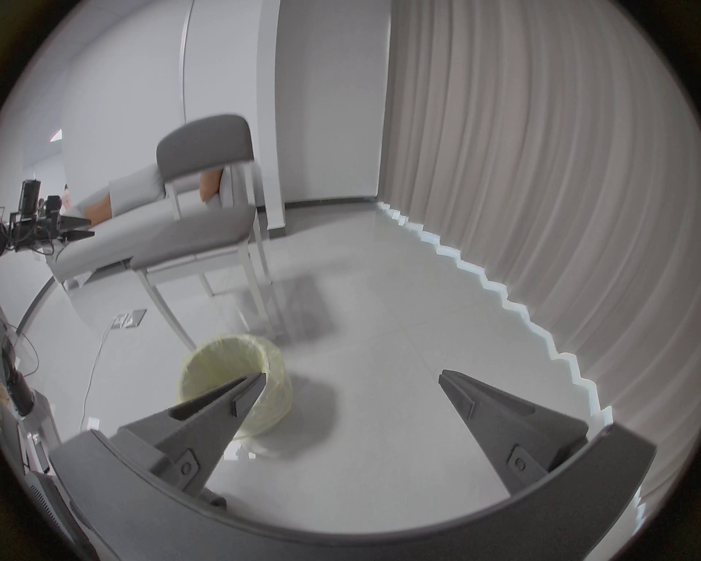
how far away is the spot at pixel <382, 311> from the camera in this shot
0.849 metres.
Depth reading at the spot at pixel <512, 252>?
0.850 metres.
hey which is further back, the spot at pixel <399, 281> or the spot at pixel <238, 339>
The spot at pixel <399, 281>.
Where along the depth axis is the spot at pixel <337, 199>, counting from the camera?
2.096 metres.
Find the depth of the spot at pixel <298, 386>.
0.564 metres.
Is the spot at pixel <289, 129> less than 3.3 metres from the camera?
Yes.
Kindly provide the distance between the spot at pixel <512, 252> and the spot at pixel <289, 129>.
2.083 metres.
